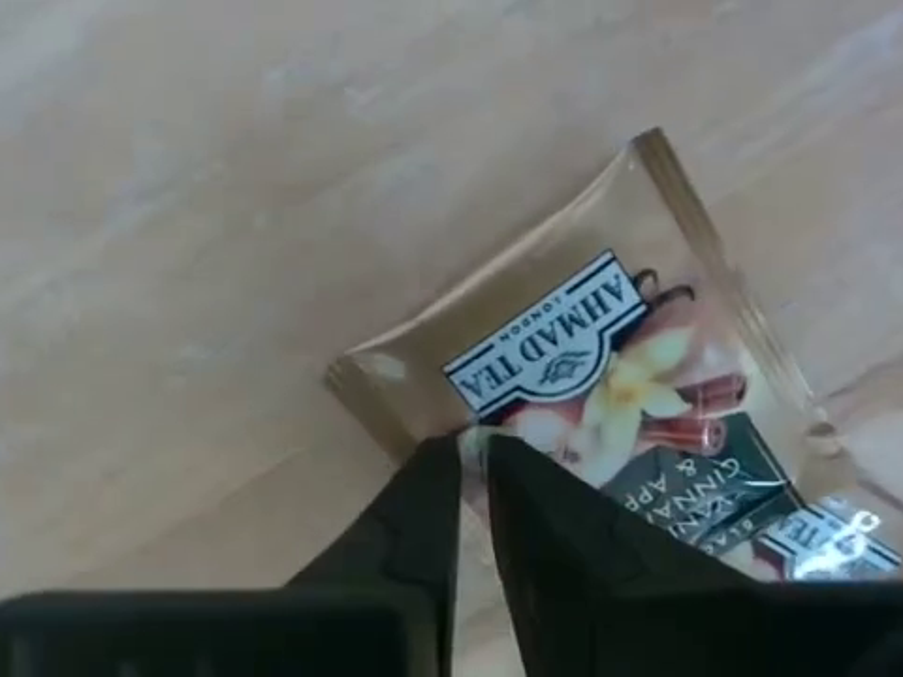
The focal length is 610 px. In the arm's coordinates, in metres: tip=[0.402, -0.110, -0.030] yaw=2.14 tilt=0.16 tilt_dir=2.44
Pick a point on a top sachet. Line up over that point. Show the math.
Top sachet: pixel (602, 367)
Going straight down, the gripper lands at: (457, 434)
Gap right in the picture ≈ 0.029 m
Gap up in the picture ≈ 0.011 m
Picture right, in the arm's axes = (cos(yaw), sin(yaw)) = (cos(2.14), sin(2.14)) = (-0.539, 0.842)
Picture up, in the arm's axes = (-sin(yaw), cos(yaw)) = (-0.842, -0.539)
Move = gap right × picture right + gap up × picture up = 0.029 × (-0.539, 0.842) + 0.011 × (-0.842, -0.539) = (-0.025, 0.018) m
Goal = tip + move = (0.402, -0.110) + (-0.025, 0.018) = (0.377, -0.092) m
Distance to move = √((-0.025)² + 0.018²) = 0.031 m
Already lined up (within 0.02 m)? 0.031 ≥ 0.02, so no
